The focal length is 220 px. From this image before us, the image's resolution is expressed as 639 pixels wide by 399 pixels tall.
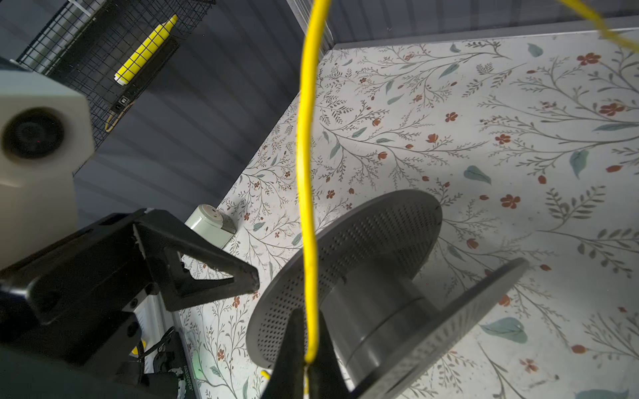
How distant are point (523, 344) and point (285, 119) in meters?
0.553

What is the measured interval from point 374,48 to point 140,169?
587 millimetres

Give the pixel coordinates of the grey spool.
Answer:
(373, 311)

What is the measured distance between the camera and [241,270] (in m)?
0.130

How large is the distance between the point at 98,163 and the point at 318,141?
0.449 meters

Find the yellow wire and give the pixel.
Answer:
(306,173)

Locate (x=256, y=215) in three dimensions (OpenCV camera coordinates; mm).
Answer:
(-111, 42, 481)

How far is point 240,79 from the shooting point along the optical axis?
0.560 m

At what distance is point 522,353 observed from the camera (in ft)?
0.649

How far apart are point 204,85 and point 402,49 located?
1.433 feet

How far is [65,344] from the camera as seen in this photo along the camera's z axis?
10.3 cm

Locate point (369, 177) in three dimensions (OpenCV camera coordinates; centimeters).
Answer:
(10.0, -2.6, 36.5)

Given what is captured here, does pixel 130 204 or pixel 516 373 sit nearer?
pixel 516 373

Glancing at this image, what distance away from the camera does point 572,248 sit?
209mm

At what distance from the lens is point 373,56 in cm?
49.5

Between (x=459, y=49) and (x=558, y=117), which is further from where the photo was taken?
(x=459, y=49)

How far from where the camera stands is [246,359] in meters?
0.344

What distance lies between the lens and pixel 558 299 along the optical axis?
0.656 ft

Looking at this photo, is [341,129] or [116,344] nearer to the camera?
[116,344]
